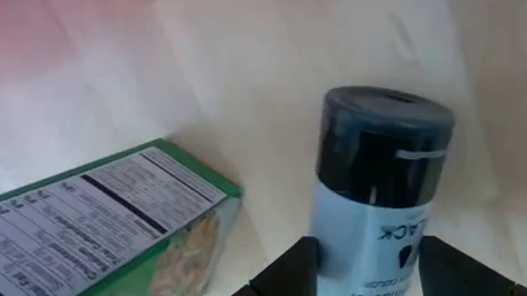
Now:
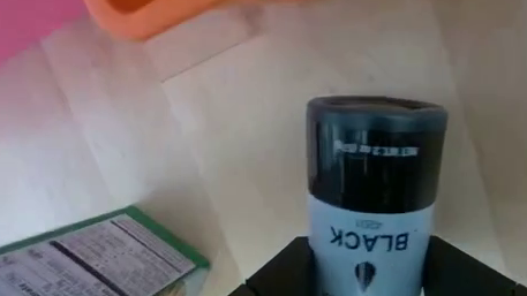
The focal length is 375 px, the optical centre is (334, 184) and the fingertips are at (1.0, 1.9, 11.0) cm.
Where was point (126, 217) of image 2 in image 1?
[155, 149]
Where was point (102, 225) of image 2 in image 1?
[131, 158]
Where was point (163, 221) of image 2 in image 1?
[192, 150]
